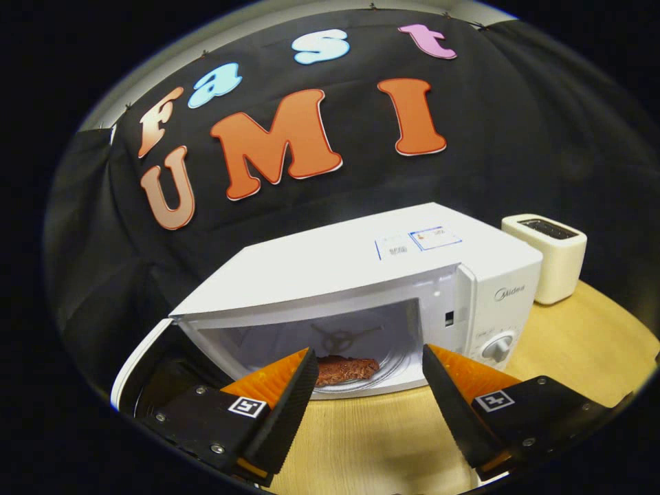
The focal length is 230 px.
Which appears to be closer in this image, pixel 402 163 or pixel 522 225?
pixel 522 225

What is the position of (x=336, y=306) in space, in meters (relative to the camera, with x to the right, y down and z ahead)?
(0.005, 0.061, 0.192)

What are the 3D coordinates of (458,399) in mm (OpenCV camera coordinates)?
(55, 80, 64)

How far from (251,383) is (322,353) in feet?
0.957

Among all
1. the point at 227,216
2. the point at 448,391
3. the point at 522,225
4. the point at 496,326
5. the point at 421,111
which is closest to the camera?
the point at 448,391

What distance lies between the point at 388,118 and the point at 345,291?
585 mm

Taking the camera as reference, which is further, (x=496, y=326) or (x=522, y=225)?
(x=522, y=225)

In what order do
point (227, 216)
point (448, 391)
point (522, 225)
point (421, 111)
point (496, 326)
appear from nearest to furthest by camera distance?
point (448, 391) < point (496, 326) < point (522, 225) < point (421, 111) < point (227, 216)

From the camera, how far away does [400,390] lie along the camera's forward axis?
265 mm

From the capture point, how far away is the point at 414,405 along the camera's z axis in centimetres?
23.1

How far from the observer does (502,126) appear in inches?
17.96

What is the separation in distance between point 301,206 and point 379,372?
0.520m

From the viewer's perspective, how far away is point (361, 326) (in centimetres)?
40.9

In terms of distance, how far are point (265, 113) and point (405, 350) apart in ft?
2.454

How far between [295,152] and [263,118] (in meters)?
0.169

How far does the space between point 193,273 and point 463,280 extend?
3.119 feet

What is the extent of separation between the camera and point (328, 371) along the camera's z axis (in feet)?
0.992

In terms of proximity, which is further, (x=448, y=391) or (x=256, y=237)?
(x=256, y=237)

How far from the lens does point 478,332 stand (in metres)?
0.156

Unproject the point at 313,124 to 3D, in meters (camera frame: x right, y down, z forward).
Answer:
(-0.060, -0.393, 0.528)

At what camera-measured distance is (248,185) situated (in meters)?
0.605

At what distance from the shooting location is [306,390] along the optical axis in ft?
0.358

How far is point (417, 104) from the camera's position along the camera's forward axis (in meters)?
0.481
